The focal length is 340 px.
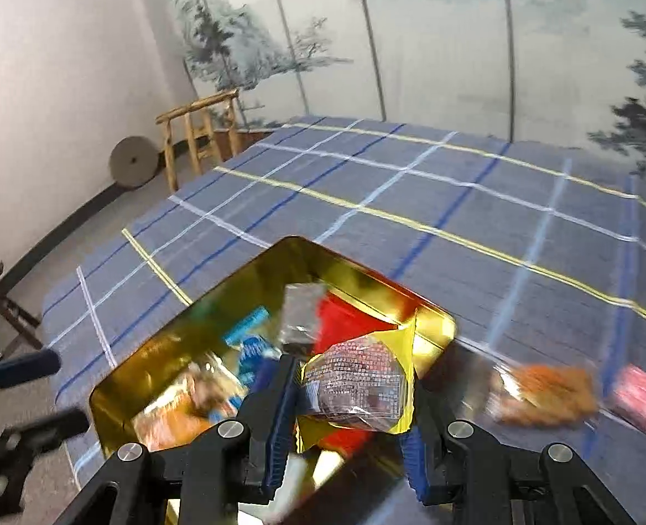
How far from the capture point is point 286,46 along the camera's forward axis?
1340mm

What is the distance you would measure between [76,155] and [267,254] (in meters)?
3.057

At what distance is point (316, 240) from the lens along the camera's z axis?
37.5 centimetres

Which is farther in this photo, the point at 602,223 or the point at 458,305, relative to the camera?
the point at 602,223

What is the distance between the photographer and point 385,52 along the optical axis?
1025 mm

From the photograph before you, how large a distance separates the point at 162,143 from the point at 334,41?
234.9cm

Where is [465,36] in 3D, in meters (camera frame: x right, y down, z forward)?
(0.415, -0.691, 0.795)

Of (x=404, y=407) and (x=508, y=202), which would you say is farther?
(x=508, y=202)

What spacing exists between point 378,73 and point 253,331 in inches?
45.60

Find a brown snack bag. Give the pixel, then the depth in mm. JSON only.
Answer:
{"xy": [548, 394], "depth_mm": 169}

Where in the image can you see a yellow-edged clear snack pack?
(358, 389)

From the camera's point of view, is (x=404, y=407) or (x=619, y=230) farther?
(x=619, y=230)

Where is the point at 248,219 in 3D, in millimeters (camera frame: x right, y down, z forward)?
(-100, -57, 446)

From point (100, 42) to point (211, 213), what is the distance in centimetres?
294.9

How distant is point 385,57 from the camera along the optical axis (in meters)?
1.037

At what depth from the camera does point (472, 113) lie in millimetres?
958

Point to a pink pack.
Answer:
(640, 397)

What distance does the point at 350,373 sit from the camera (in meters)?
0.101

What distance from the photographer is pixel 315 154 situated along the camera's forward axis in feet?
1.877

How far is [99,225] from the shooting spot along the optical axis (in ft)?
7.785
